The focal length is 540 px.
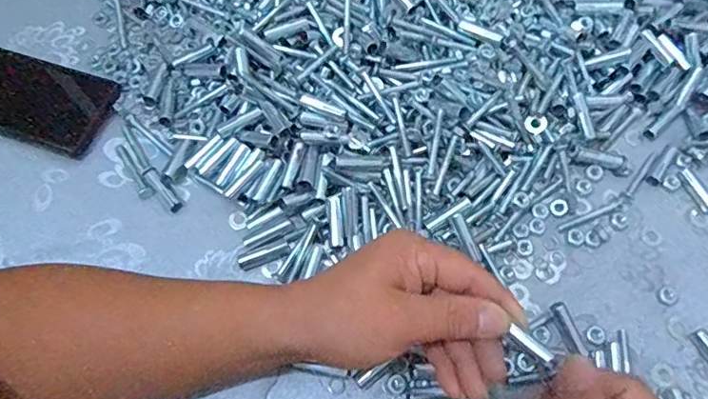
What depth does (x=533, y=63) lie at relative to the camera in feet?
1.461

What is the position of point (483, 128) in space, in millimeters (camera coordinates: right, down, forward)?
(106, -59, 439)

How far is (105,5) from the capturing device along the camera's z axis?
501mm

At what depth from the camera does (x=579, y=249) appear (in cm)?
42.4

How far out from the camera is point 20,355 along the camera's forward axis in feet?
1.000

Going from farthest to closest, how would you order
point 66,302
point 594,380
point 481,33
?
point 481,33
point 66,302
point 594,380

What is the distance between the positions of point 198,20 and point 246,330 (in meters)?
0.311

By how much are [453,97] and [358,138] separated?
8.4 centimetres

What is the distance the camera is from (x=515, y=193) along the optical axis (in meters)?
0.422

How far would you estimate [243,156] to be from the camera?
0.430 meters

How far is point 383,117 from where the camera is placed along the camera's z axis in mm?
439

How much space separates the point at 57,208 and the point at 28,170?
4.6cm

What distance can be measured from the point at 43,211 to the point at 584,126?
44.3cm

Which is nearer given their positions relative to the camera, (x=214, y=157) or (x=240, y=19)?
(x=214, y=157)

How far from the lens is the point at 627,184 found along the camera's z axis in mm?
445

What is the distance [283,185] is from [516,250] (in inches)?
7.38

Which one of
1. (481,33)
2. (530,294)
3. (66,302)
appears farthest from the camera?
(481,33)

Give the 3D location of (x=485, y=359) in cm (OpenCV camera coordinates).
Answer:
(7.6, 9.2, 31.5)

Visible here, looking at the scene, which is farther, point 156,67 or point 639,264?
point 156,67

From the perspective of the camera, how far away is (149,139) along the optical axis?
0.452 m

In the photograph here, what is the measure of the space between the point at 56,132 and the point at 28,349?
0.706ft

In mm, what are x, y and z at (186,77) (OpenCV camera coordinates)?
(-145, -106, 458)

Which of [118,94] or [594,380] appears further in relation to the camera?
[118,94]
